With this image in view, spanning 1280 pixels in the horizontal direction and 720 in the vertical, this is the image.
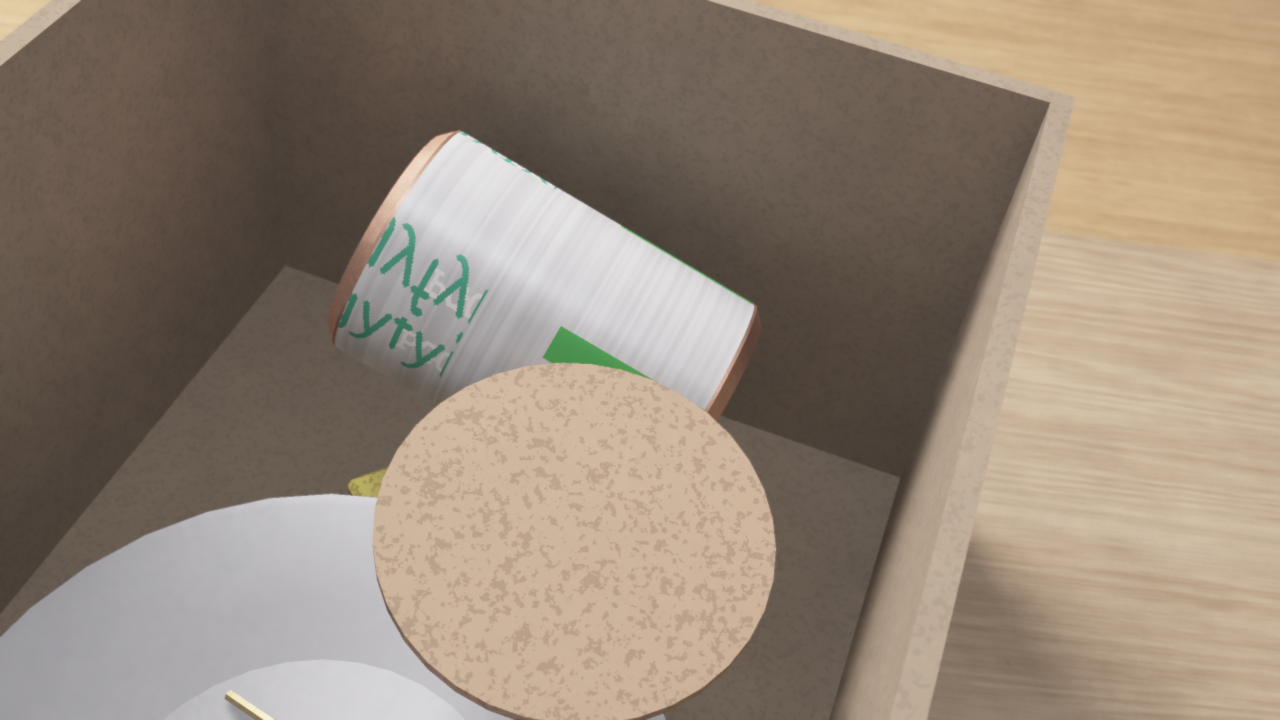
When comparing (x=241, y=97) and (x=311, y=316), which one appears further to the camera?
(x=311, y=316)

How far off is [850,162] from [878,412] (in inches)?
4.10

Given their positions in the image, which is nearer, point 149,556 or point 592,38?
point 149,556

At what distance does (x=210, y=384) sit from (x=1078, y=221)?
1.43m

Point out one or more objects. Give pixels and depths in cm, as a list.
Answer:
- can (526,287): 38.7 cm

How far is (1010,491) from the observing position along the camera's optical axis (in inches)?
20.35

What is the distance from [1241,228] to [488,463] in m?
1.62

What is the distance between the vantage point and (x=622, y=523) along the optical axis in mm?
358

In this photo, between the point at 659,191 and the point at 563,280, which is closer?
the point at 563,280

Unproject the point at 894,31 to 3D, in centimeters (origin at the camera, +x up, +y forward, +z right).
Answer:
(46.0, 198.1, 35.6)

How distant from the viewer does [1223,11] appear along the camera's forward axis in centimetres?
212.2

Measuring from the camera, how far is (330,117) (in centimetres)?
48.8

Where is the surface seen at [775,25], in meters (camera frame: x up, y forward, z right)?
(0.095, 0.404, 0.039)

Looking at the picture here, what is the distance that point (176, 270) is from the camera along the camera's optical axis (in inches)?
18.41

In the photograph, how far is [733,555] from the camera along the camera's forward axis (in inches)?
14.06

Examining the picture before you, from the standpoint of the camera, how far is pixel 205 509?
46.7 cm

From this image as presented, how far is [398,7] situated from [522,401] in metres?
0.15

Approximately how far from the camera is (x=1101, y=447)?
0.54m
